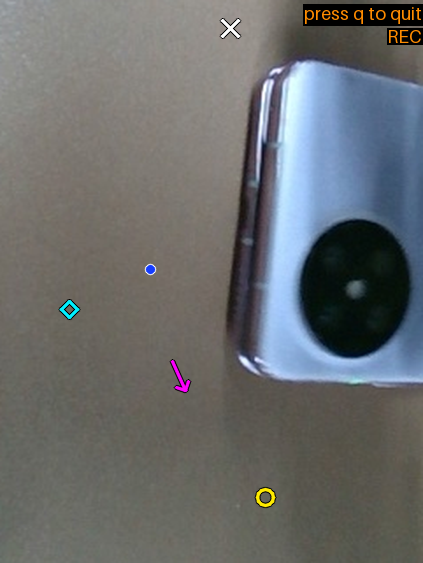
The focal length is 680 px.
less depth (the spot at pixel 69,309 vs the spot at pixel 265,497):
spot at pixel 69,309
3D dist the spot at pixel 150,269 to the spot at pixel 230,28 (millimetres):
60
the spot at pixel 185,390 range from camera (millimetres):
162
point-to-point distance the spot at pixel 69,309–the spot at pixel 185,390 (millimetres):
34
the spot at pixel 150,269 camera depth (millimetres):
155
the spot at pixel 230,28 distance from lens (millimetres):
155
